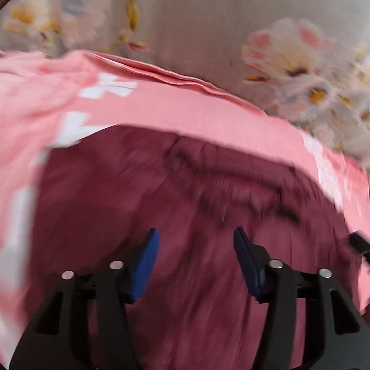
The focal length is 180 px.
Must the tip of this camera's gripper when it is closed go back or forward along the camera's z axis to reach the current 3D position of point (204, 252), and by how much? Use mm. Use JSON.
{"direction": "forward", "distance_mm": 30}

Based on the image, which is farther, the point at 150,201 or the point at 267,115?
the point at 267,115

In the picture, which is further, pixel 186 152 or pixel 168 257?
pixel 186 152

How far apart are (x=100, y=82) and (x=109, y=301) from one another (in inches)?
13.81

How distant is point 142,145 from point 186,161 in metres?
0.059

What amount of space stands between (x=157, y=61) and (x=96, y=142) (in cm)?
23.8

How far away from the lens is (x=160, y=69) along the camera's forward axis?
0.305m

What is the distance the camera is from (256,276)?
69 mm

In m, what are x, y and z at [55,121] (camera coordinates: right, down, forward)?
(-0.199, -0.096, 0.200)

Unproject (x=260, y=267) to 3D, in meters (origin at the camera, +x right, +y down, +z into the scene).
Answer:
(0.036, 0.040, 0.072)

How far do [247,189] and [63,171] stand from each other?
23.1cm

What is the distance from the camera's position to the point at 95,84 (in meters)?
0.259

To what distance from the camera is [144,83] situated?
1.013 feet

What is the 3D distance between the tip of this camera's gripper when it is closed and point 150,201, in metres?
0.065

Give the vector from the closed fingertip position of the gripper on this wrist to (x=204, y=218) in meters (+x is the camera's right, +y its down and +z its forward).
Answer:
(0.014, 0.002, 0.053)

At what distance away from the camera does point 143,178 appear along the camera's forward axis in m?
0.188

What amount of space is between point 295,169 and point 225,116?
175 millimetres

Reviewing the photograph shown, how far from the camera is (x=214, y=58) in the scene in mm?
281

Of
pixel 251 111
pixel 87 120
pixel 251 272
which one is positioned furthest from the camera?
pixel 251 111

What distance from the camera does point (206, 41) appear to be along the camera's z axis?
0.806 ft

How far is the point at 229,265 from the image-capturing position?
15.5 cm

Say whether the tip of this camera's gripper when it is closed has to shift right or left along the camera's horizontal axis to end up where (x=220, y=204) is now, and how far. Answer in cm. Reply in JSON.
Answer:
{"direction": "right", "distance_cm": 3.4}

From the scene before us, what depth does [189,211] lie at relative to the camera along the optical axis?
0.600 feet

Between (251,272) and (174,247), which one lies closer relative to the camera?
(251,272)

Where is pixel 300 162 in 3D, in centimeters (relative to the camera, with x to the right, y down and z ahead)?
(27.1, -5.4, 34.9)

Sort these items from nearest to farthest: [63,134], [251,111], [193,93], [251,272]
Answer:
[251,272], [63,134], [193,93], [251,111]

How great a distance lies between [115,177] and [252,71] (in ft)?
1.114
